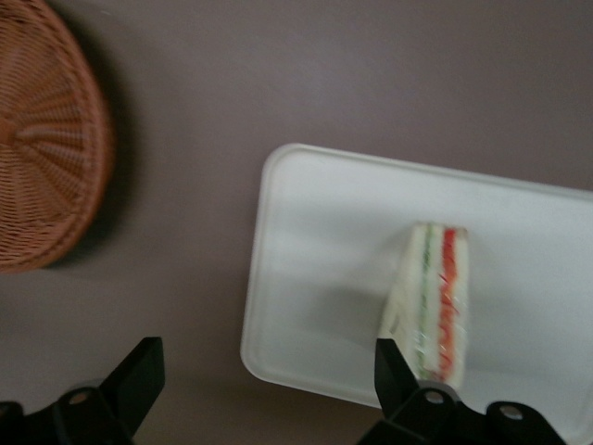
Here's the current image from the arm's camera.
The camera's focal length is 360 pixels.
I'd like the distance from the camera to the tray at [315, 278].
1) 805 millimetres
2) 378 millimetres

2

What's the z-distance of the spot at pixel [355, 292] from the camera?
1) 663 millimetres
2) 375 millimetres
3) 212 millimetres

2

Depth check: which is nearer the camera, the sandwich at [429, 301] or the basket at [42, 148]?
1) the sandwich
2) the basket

1

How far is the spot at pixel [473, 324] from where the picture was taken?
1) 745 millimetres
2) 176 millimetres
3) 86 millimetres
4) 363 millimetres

4

